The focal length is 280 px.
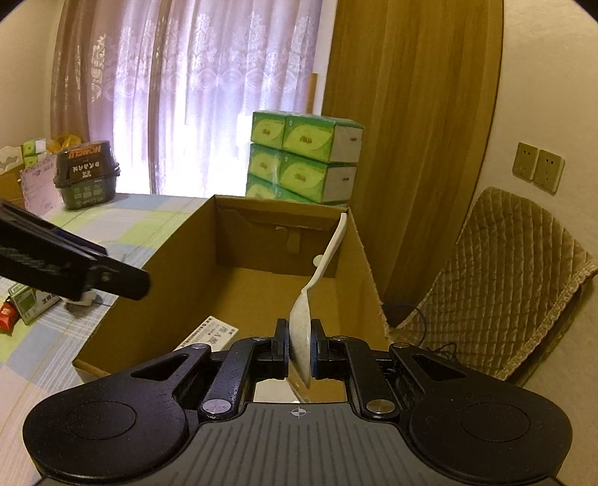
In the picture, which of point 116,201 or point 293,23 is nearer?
point 116,201

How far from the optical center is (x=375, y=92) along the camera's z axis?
595 mm

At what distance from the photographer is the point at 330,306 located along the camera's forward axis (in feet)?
1.36

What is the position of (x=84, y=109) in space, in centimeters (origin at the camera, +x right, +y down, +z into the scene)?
(-140.9, -98.4, 123.8)

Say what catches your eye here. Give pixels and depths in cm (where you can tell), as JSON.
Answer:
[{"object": "white spoon", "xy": [303, 325]}, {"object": "cardboard box", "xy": [179, 284], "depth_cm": 31.8}]

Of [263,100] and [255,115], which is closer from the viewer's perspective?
[255,115]

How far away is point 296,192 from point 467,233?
1.573 ft

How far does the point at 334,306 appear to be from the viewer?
1.364ft

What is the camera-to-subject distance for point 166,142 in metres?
1.41

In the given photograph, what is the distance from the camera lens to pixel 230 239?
1.464 feet

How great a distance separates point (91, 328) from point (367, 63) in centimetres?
78.5

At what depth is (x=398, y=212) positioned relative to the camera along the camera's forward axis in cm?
76.7

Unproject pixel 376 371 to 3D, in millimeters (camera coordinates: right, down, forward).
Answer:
(22, 32, 72)

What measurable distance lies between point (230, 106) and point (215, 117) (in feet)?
0.36

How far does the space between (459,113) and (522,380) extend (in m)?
0.70

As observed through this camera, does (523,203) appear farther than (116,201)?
No

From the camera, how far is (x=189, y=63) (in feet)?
3.90

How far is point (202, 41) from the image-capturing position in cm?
112.7
